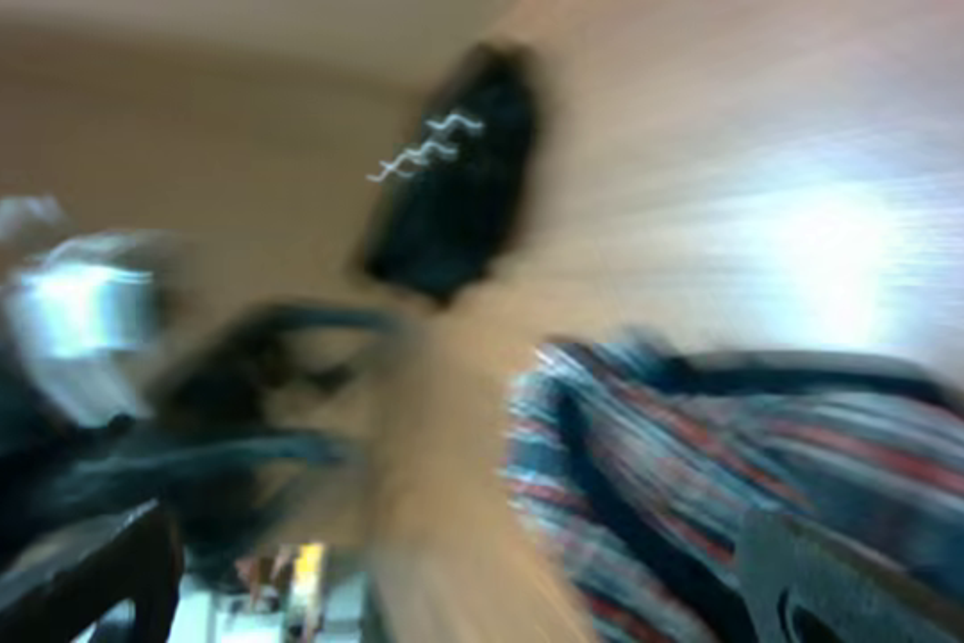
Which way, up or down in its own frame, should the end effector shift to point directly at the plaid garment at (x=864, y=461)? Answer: Down.
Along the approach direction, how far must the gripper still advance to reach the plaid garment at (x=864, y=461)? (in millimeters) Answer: 73 mm.
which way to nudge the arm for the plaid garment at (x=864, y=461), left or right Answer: Right.
